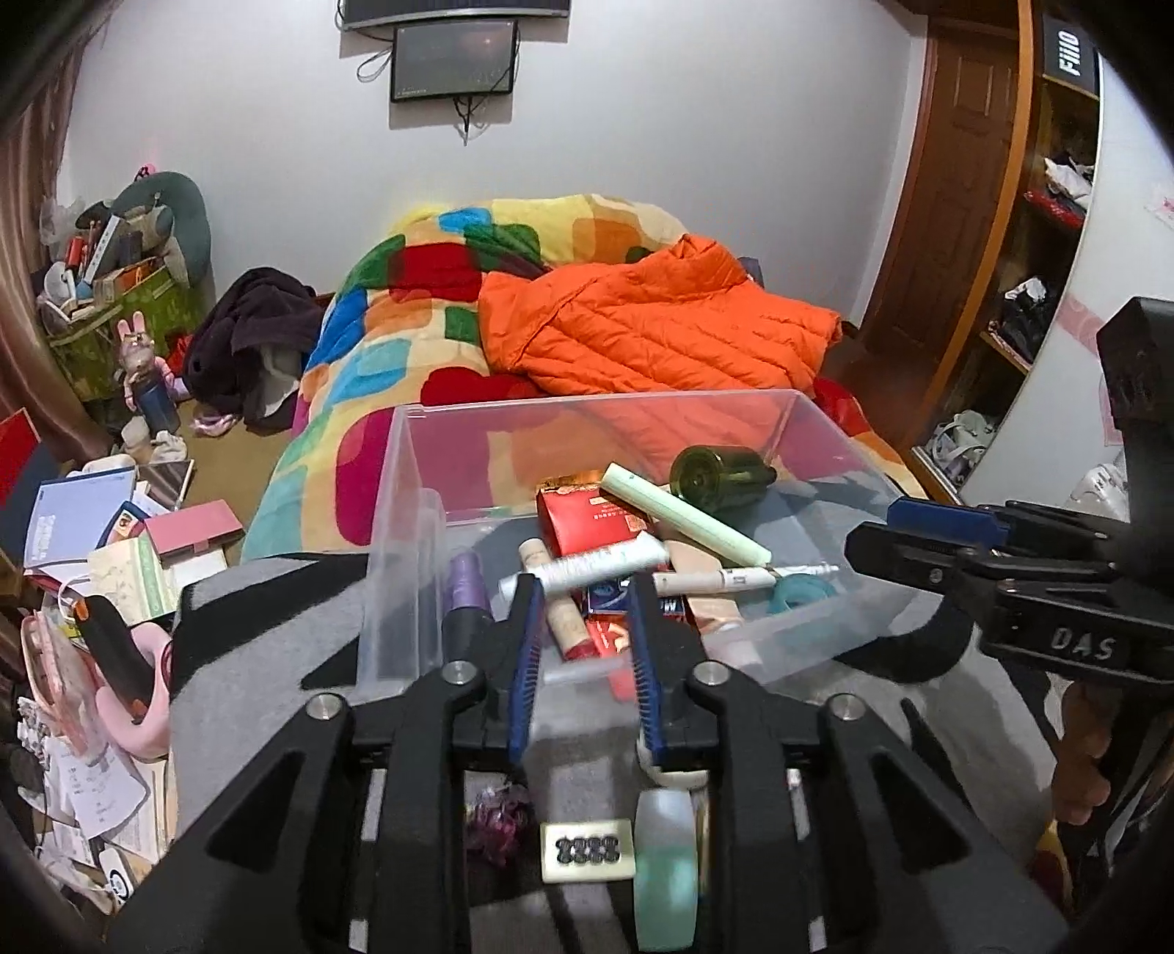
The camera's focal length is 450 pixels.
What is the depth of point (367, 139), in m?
1.058
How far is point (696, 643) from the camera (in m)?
0.089
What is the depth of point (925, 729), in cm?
16.2
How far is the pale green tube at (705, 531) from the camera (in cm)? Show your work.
Physical span ≈ 10.5 cm
Edge pixels: (604, 472), (768, 567)
Apparent span = √((768 - 604)² + (567 - 472)²) = 190 px
Distance from the camera = focal length × physical span / apparent span = 450 × 10.5 / 190 = 24.9 cm
